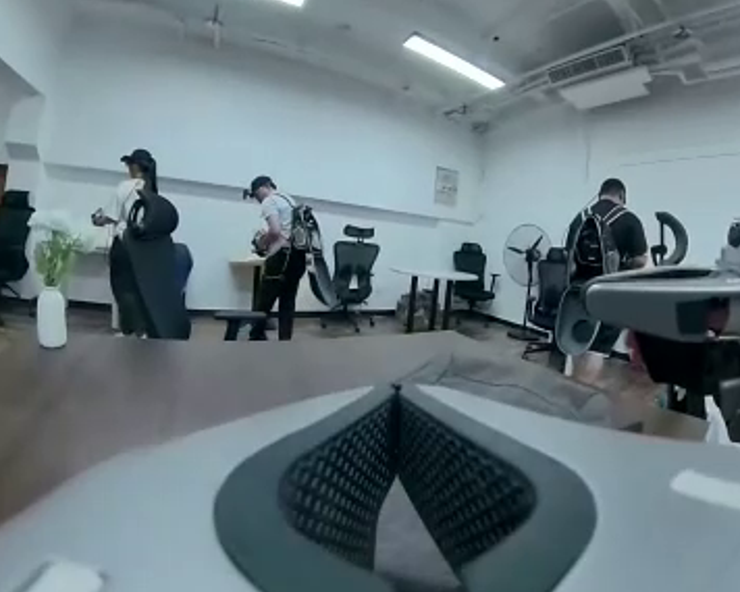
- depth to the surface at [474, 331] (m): 3.884
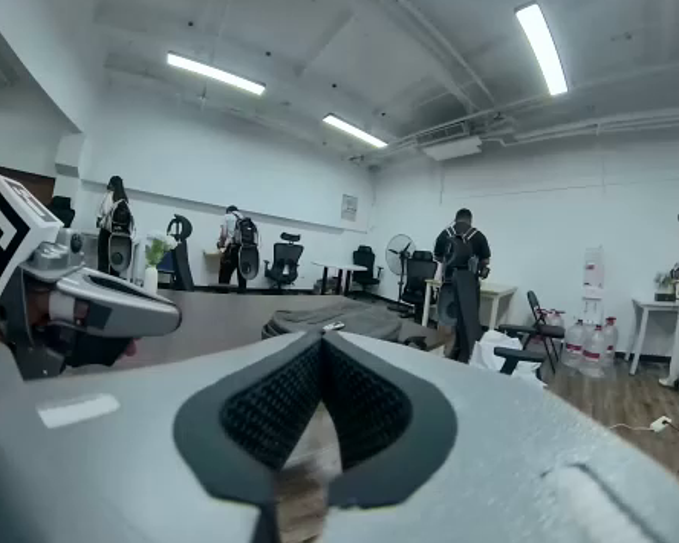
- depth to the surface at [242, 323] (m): 0.796
